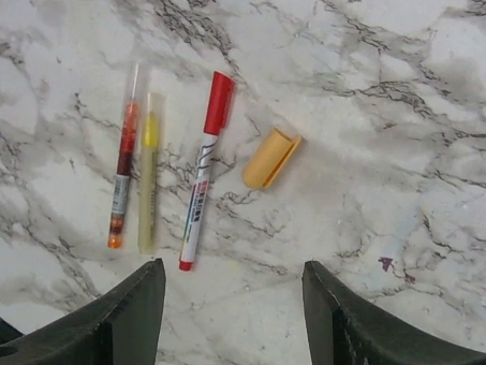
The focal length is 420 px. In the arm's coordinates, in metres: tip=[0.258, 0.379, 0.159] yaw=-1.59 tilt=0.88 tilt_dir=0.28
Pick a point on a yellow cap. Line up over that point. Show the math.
Yellow cap: pixel (278, 148)
Going straight down, the gripper lands at: (314, 236)
Error right in the image ≈ -0.017 m
Error up in the image ≈ 0.057 m
Image right, in the arm's axes = (cos(yaw), sin(yaw)) = (cos(-1.59), sin(-1.59)) = (-0.019, -1.000)
Image up, in the arm's axes = (-sin(yaw), cos(yaw)) = (1.000, -0.019)
Move = error right × image right + error up × image up = -0.017 × (-0.019, -1.000) + 0.057 × (1.000, -0.019) = (0.057, 0.016) m
Target = tip + move = (0.258, 0.379) + (0.057, 0.016) = (0.315, 0.395) m
Distance to move = √(0.057² + 0.016²) = 0.059 m
Lined up already (within 0.02 m)? 0.059 ≥ 0.02, so no
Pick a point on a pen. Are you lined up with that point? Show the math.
Pen: pixel (222, 85)
Going straight down, the gripper lands at: (314, 236)
Error right in the image ≈ -0.057 m
Error up in the image ≈ 0.103 m
Image right, in the arm's axes = (cos(yaw), sin(yaw)) = (cos(-1.59), sin(-1.59)) = (-0.019, -1.000)
Image up, in the arm's axes = (-sin(yaw), cos(yaw)) = (1.000, -0.019)
Move = error right × image right + error up × image up = -0.057 × (-0.019, -1.000) + 0.103 × (1.000, -0.019) = (0.104, 0.055) m
Target = tip + move = (0.258, 0.379) + (0.104, 0.055) = (0.362, 0.434) m
Distance to move = √(0.104² + 0.055²) = 0.118 m
Lined up (within 0.02 m)? 0.118 ≥ 0.02, so no
